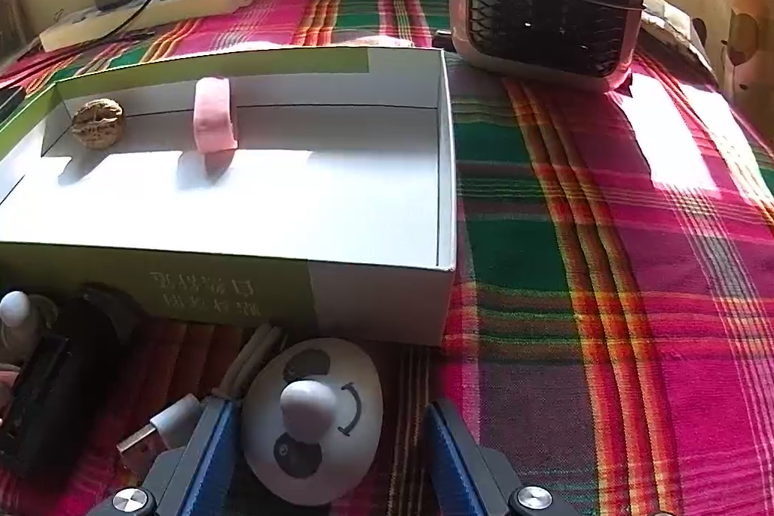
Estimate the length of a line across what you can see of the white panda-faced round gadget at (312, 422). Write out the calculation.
Real size: about 4.4 cm
Opposite edges: (312, 339), (312, 505)
Apparent size = 505 - 339 = 166 px
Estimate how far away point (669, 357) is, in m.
0.13
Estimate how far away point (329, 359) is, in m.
0.12
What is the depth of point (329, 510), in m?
0.11
